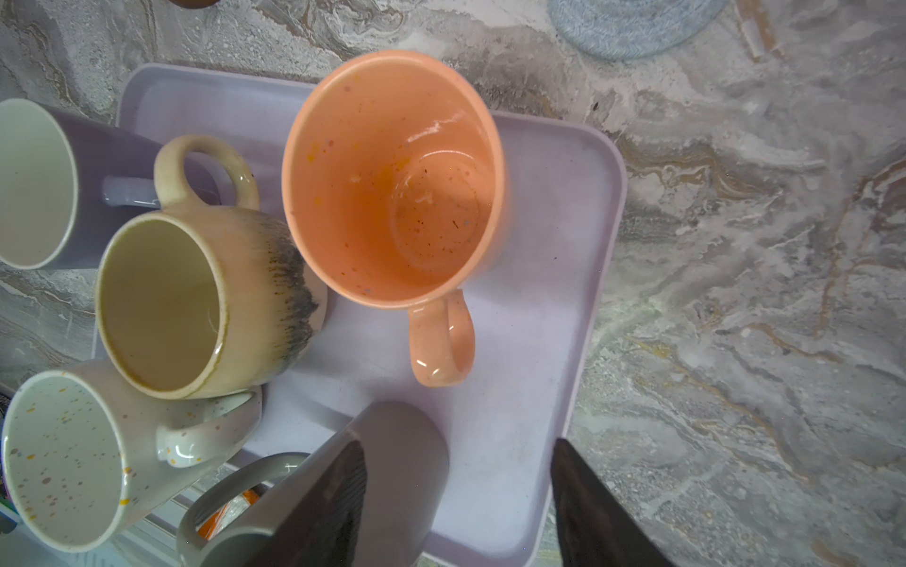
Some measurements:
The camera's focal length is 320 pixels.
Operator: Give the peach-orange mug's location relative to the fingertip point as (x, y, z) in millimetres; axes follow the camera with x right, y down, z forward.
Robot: (-36, -114, 99)
